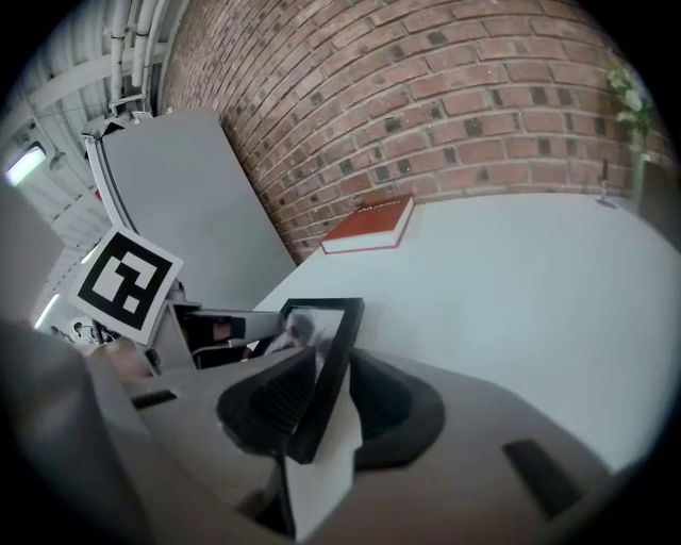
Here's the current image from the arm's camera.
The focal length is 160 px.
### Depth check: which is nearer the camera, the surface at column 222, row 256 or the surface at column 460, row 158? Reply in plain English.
The closer one is the surface at column 460, row 158.

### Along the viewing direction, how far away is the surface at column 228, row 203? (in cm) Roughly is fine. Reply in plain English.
About 55 cm from the camera.

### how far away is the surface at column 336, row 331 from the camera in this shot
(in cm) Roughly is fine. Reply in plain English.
The camera is 16 cm from the surface at column 336, row 331.

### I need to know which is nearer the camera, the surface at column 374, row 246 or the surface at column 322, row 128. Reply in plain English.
Pretty sure it's the surface at column 374, row 246.

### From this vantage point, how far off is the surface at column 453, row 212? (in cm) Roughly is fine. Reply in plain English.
I'd say 28 cm.

